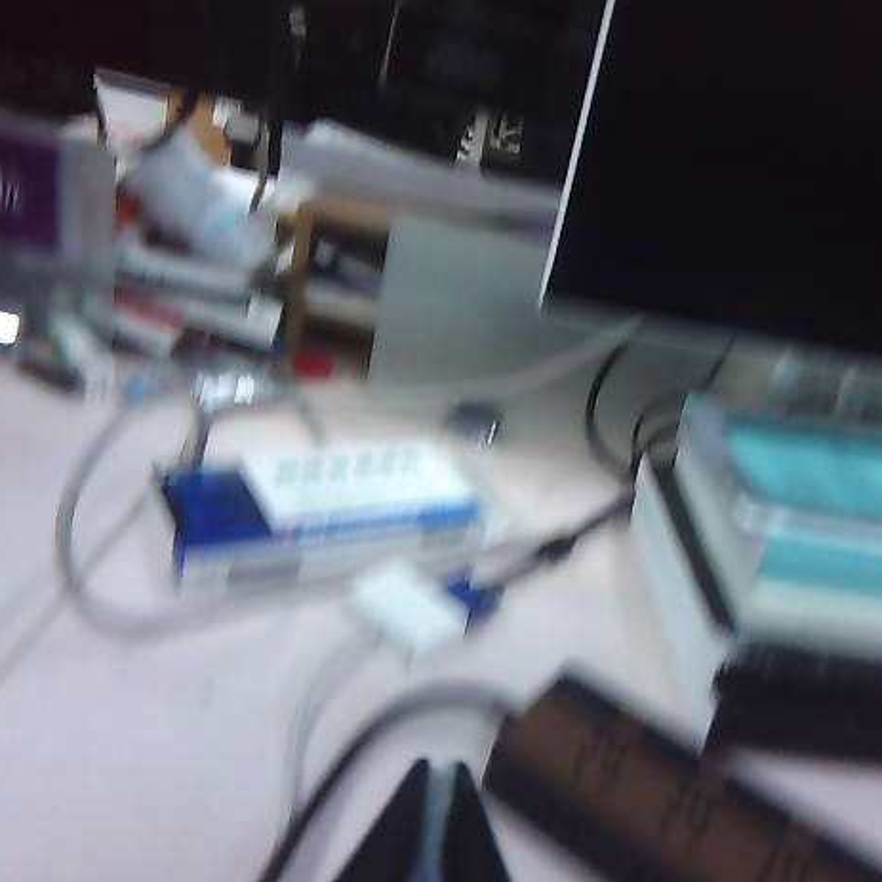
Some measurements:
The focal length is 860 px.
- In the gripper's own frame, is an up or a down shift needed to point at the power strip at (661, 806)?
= down
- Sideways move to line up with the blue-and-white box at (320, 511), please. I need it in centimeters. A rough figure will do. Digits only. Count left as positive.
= +12
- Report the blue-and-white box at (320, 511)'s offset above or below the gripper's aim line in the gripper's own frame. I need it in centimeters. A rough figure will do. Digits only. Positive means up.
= -22
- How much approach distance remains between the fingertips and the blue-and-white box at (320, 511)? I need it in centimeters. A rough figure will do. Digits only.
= 37
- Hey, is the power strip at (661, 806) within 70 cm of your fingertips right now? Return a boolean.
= true
